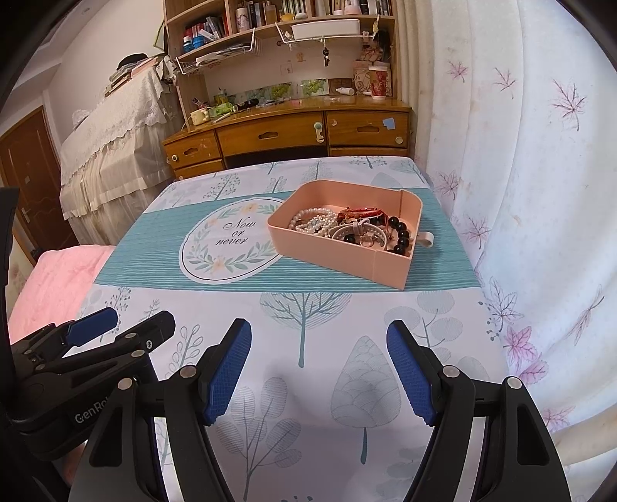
Which is the more distant of the tablecloth at (308, 309) and the jewelry at (347, 228)?
=> the jewelry
How much is the distance from the spot at (199, 112) to the pink tray at (331, 256)?
=> 1205 millimeters
The spot at (477, 143) or the pink tray at (331, 256): which one is farther away from the camera?
=> the spot at (477, 143)
Depth of the spot at (127, 338) from the viewer?
=> 88 millimeters
Give the depth of the spot at (386, 196) relative to the camera.
=> 320 millimeters
